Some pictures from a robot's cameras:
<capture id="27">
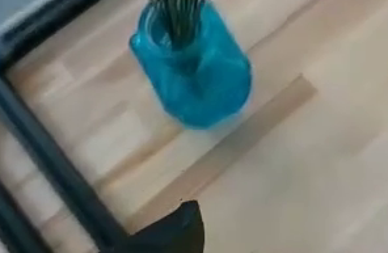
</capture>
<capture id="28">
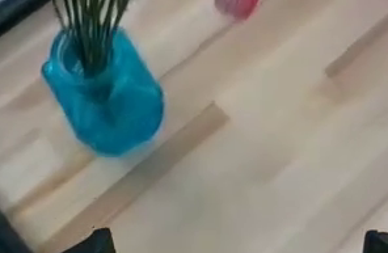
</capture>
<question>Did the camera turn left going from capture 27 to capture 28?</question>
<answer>no</answer>
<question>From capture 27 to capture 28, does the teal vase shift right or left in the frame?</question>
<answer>left</answer>
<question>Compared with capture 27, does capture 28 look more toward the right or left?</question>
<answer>right</answer>
